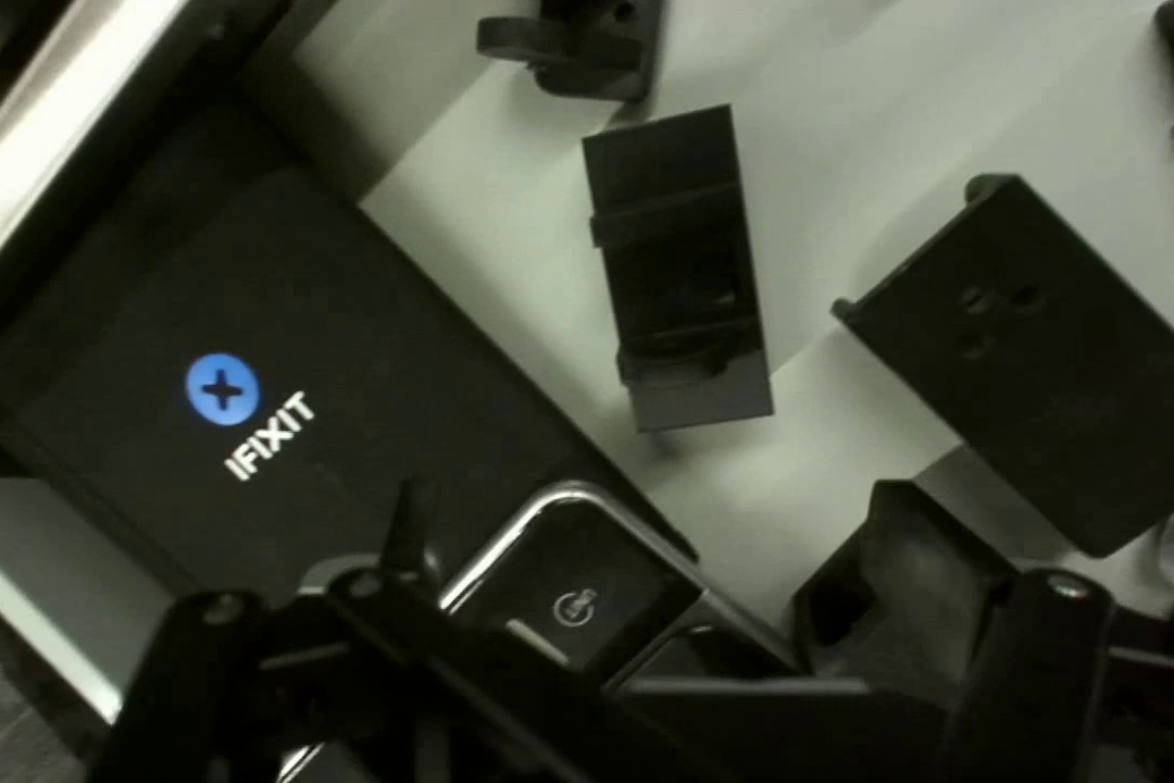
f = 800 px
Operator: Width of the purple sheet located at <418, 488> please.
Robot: I can't answer that: there isn't a purple sheet in the photo.
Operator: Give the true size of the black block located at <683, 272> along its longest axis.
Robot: 7.5 centimeters
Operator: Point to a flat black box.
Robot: <273, 326>
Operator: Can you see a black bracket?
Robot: yes
